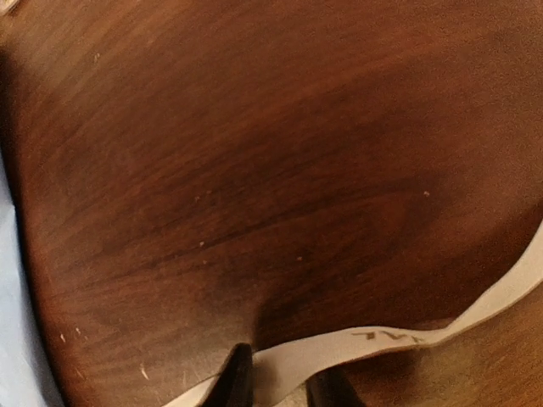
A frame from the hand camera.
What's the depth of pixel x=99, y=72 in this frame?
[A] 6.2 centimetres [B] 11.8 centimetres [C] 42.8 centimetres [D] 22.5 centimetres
[B] 11.8 centimetres
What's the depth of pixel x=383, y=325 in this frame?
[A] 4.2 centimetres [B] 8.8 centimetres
[B] 8.8 centimetres
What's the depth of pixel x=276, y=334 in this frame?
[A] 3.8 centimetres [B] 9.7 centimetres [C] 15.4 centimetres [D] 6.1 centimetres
[B] 9.7 centimetres
